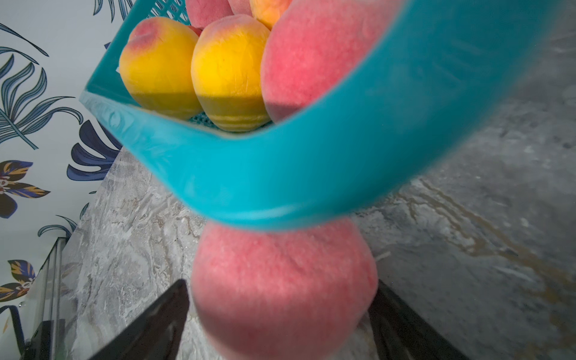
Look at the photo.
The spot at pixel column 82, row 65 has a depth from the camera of 15.9 in.
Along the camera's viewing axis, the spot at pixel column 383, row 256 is 4.0 in out.
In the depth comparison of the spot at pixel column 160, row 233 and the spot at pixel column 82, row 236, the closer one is the spot at pixel column 160, row 233.
